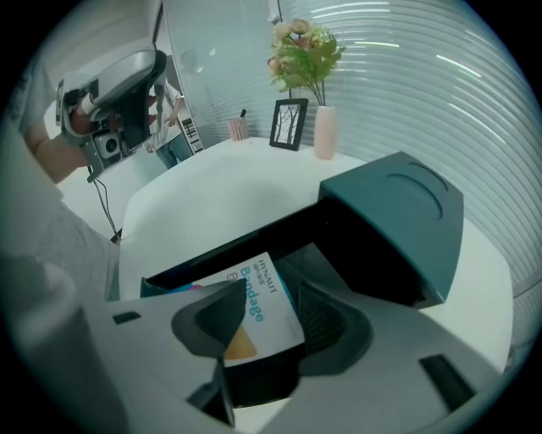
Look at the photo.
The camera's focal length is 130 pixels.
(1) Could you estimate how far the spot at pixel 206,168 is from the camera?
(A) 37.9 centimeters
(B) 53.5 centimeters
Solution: A
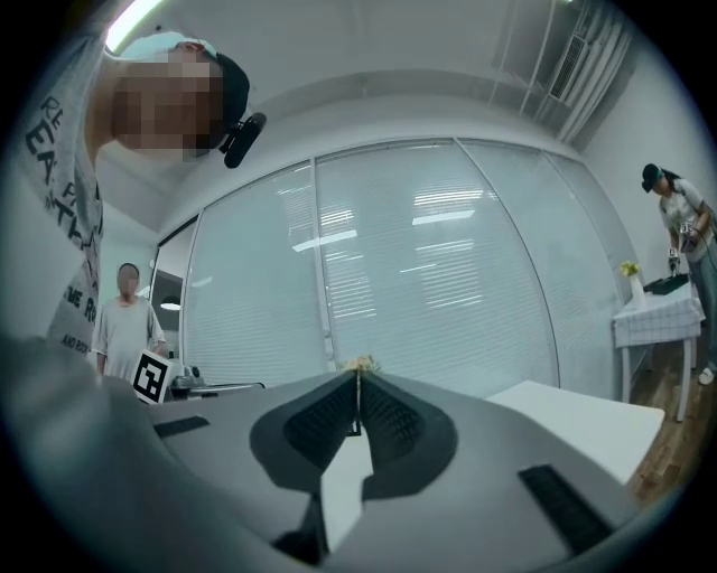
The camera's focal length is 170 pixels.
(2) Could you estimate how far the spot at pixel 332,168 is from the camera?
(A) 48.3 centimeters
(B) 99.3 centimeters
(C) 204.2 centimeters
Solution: B
